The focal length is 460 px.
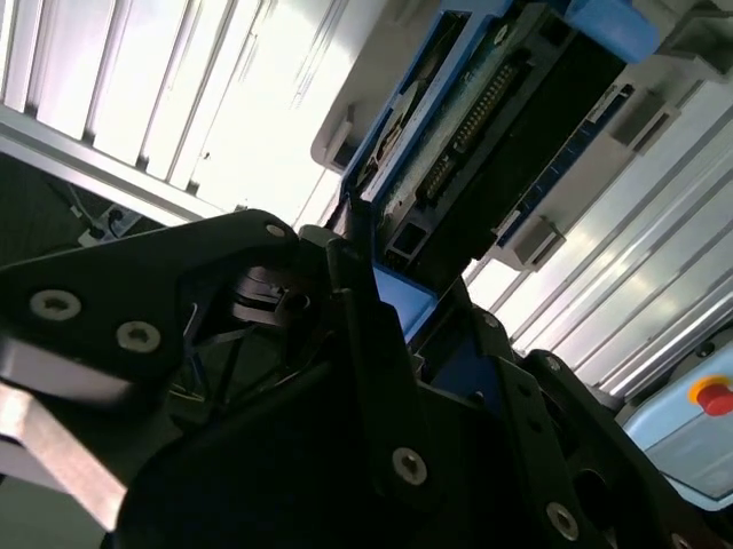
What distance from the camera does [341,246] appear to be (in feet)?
0.393

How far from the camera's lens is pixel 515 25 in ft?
0.370

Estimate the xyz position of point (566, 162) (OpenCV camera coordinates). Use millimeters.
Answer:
(140, -75, 315)

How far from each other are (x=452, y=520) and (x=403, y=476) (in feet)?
0.039

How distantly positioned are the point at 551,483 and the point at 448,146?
0.281 feet

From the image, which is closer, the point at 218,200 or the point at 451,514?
the point at 451,514

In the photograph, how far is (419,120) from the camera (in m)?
0.147

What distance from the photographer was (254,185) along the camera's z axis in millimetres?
354

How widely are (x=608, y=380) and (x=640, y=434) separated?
58 mm

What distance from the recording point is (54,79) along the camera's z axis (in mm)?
310

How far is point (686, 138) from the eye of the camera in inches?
13.23

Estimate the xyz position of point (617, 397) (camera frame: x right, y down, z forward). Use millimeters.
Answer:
(271, 136, 482)

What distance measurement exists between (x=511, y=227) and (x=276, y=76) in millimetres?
200

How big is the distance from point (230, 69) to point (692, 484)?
24.96 inches

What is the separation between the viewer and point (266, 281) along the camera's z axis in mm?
108

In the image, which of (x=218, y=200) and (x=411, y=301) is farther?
(x=218, y=200)

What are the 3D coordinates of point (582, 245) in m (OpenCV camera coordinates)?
(0.185, -0.022, 0.383)

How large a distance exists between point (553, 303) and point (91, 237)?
128.1 centimetres

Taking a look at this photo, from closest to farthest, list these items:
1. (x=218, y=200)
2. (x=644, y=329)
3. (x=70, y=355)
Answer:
(x=70, y=355) < (x=218, y=200) < (x=644, y=329)

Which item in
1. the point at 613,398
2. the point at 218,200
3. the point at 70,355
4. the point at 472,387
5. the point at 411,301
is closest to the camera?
the point at 70,355

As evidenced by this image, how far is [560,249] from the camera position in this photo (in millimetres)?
385

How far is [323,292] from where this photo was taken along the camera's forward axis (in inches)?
4.50

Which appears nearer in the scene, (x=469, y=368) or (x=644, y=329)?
(x=469, y=368)
